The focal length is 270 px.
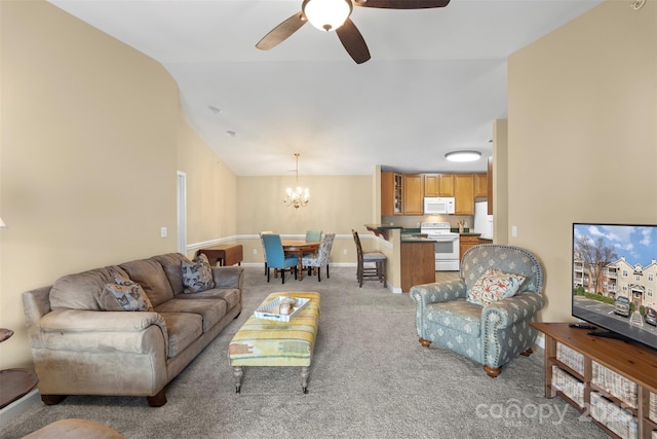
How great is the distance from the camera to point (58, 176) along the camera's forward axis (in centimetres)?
221

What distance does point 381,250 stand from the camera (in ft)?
18.1

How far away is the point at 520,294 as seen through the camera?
238 centimetres

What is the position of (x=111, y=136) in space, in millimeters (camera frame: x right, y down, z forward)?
(-2142, -820, 2682)

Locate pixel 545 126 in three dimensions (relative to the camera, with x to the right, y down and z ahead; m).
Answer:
(2.03, -0.87, 2.55)

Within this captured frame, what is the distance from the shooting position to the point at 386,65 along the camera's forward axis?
3107 millimetres

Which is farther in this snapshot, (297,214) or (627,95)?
(297,214)

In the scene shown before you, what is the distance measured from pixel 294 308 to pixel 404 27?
275cm

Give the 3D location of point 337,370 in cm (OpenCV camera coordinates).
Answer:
(7, 125, 225)

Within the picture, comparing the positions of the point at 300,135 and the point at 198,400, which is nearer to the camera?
the point at 198,400

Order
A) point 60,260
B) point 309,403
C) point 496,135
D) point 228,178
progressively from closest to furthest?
point 309,403
point 60,260
point 496,135
point 228,178

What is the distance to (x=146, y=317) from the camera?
182cm

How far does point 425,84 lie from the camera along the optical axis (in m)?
3.43

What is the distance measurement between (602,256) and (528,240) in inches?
41.8

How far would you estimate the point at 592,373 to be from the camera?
1.66m

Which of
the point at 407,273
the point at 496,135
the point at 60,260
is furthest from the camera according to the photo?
the point at 407,273

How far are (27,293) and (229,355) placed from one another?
4.89 feet

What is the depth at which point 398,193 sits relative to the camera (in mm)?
6539

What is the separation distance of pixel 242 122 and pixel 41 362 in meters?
3.72

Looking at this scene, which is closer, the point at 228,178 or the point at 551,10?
the point at 551,10

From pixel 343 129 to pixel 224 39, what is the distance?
2303 mm

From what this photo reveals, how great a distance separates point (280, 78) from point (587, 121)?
122 inches

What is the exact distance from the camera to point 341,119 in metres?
4.29
